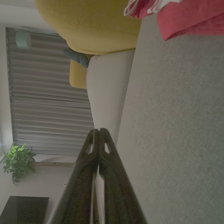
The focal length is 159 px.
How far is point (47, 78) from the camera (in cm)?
364.8
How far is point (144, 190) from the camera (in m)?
0.249
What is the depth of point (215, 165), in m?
0.137
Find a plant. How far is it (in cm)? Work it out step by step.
Position in the image: (18, 160)
Endpoints: (3, 170), (31, 152)
Apparent size = √((31 - 3)² + (170 - 152)²) = 33 px
Real size ≈ 70.6 cm
Distance = focal length × real size / apparent size = 159 × 70.6 / 33 = 340.2 cm
